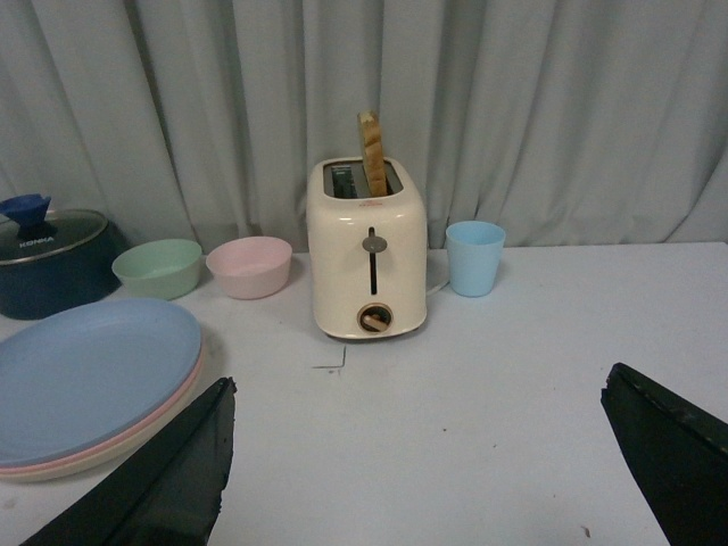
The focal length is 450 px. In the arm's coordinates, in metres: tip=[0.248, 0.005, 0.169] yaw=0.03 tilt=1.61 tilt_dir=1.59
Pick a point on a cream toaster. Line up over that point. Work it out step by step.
Cream toaster: pixel (366, 267)
Where the gripper would land: below the image
Gap right in the image ~ -0.010 m
Gap up in the image ~ 0.342 m
Image right, in the arm's axes = (cos(yaw), sin(yaw)) = (cos(0.03), sin(0.03)) = (1.000, 0.030)
Image up, in the arm's axes = (-sin(yaw), cos(yaw)) = (-0.030, 1.000)
Move = gap right * image right + gap up * image up = -0.010 * (1.000, 0.030) + 0.342 * (-0.030, 1.000) = (-0.020, 0.342) m
Goal = tip + move = (0.248, 0.005) + (-0.020, 0.342) = (0.228, 0.347) m
Length of the move = sqrt((-0.020)**2 + 0.342**2) = 0.343 m
Lined up before the move (within 0.02 m)? 0.343 >= 0.02, so no
